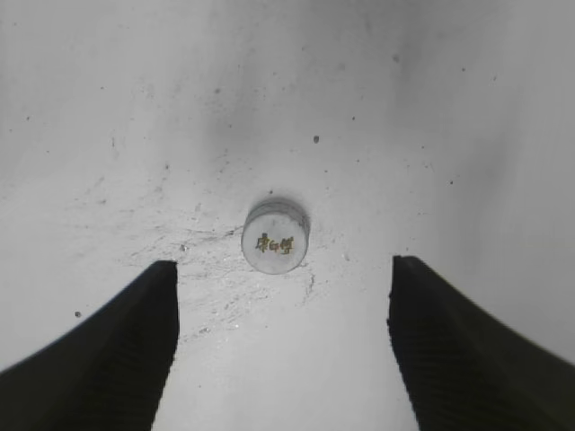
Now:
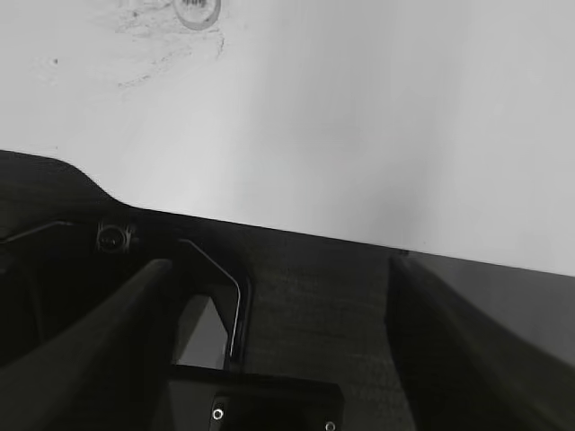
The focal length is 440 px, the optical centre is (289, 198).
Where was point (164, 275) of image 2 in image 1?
on the gripper
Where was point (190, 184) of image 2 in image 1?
out of view
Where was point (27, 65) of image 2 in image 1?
[40, 318]
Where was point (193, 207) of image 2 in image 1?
out of view
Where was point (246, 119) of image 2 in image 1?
[347, 376]
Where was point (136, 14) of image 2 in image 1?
[184, 248]
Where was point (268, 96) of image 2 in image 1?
[379, 347]
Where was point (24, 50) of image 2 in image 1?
[32, 300]
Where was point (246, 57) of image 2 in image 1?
[348, 299]
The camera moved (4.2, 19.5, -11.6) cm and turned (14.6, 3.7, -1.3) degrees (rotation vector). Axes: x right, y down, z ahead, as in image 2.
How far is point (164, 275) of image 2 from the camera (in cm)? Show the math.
In image 1: it moves with the camera, so can't triangulate
Estimated depth: about 10.6 cm
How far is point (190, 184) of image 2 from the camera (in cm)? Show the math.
In image 1: out of view, so can't triangulate
Estimated depth: about 30.5 cm
